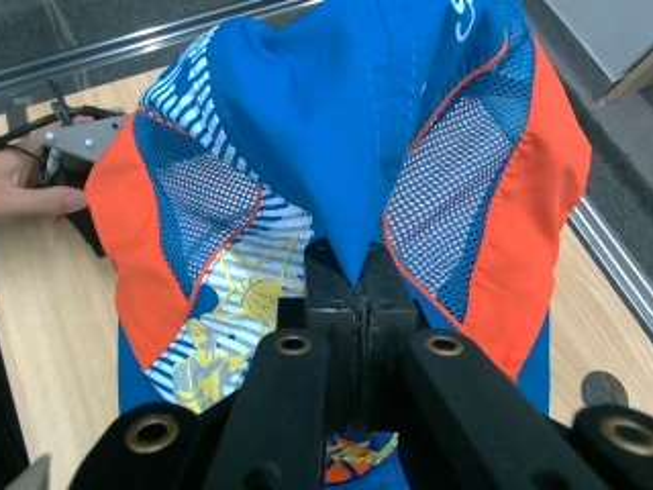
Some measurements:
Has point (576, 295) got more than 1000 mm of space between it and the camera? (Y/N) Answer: N
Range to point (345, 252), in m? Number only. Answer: 0.095
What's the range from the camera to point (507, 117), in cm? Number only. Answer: 11.5
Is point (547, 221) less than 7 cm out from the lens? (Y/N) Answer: N
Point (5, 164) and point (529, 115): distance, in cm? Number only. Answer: 40.2
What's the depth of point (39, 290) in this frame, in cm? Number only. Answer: 41.6
